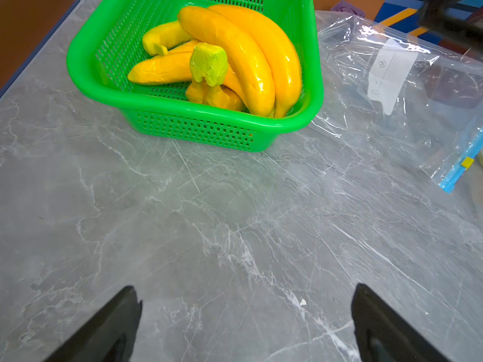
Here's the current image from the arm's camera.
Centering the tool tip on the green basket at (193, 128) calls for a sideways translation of 6.0 cm to the left.
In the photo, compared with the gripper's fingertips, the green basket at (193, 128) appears higher.
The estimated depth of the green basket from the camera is 27.2 cm.
